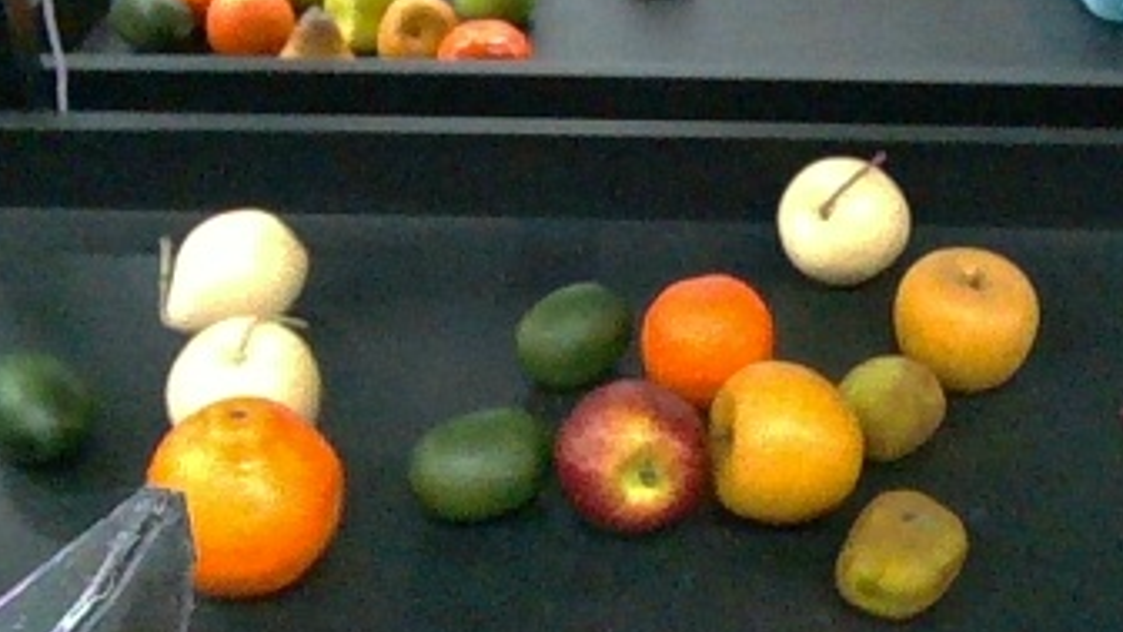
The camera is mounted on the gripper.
(1) For a two-finger grasp, how wide is the red apple?
Solution: About 8.0 cm, judging by the image.
(2) I'm wondering how far the red apple at [633, 453] is from the green lime at [476, 466].
Solution: Straight line: 8.4 cm.
